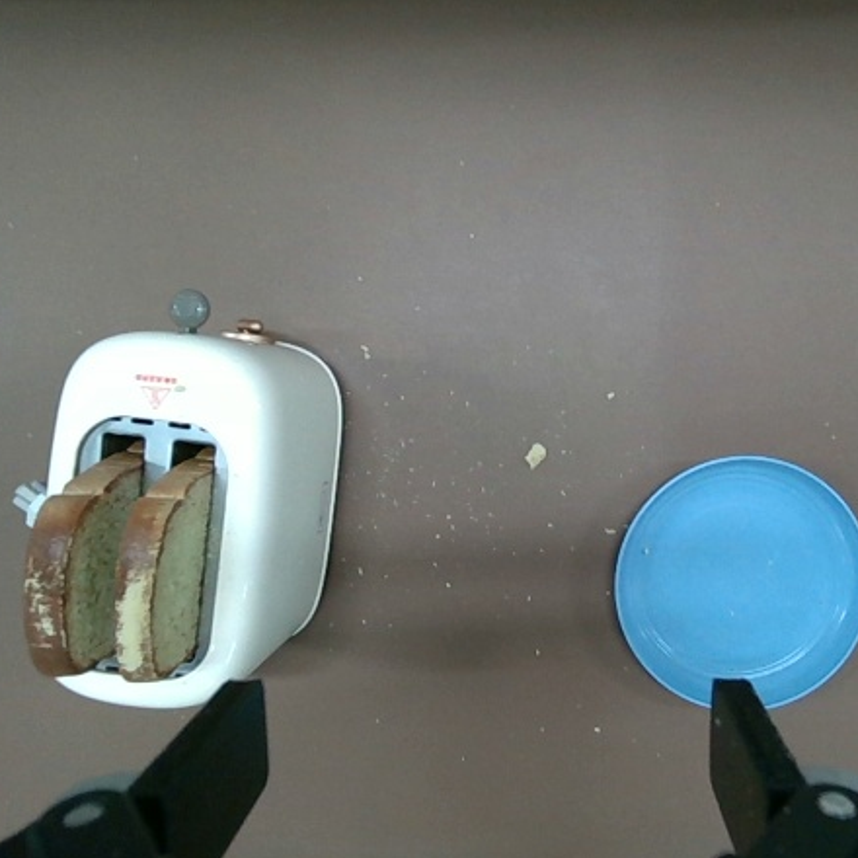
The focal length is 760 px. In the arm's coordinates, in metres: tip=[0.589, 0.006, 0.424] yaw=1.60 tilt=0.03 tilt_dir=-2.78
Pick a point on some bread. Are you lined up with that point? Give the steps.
Bread: at (71, 556)
Where the gripper would land: (533, 458)
Error right in the image: about -0.224 m
Error up in the image: about -0.017 m
Image right, in the arm's axes = (cos(yaw), sin(yaw)) = (cos(1.60), sin(1.60)) = (-0.029, 1.000)
Image up, in the arm's axes = (-sin(yaw), cos(yaw)) = (-1.000, -0.029)
Move = error right * image right + error up * image up = -0.224 * (-0.029, 1.000) + (-0.017) * (-1.000, -0.029) = (0.023, -0.224) m
Target = tip + move = (0.589, 0.006) + (0.023, -0.224) = (0.612, -0.218) m
Length of the move = sqrt(0.023^2 + (-0.224)^2) = 0.225 m
Lined up (within 0.02 m)? 0.225 >= 0.02, so no
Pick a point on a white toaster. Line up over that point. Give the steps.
White toaster: at (244, 392)
Where the gripper would land: (533, 458)
Error right in the image: about -0.163 m
Error up in the image: about 0.060 m
Image right, in the arm's axes = (cos(yaw), sin(yaw)) = (cos(1.60), sin(1.60)) = (-0.029, 1.000)
Image up, in the arm's axes = (-sin(yaw), cos(yaw)) = (-1.000, -0.029)
Move = error right * image right + error up * image up = -0.163 * (-0.029, 1.000) + 0.060 * (-1.000, -0.029) = (-0.055, -0.165) m
Target = tip + move = (0.589, 0.006) + (-0.055, -0.165) = (0.534, -0.159) m
Length of the move = sqrt((-0.055)^2 + (-0.165)^2) = 0.174 m
Lined up before moving (within 0.02 m)? 0.174 >= 0.02, so no
